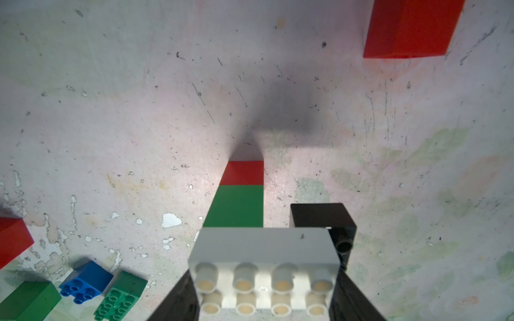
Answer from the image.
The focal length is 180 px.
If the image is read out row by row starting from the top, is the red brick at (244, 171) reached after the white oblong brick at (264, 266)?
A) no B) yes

A

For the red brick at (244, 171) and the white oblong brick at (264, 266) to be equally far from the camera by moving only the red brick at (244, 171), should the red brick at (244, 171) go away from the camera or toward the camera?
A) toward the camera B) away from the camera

A

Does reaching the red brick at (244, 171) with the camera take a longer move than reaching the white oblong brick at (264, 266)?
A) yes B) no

A

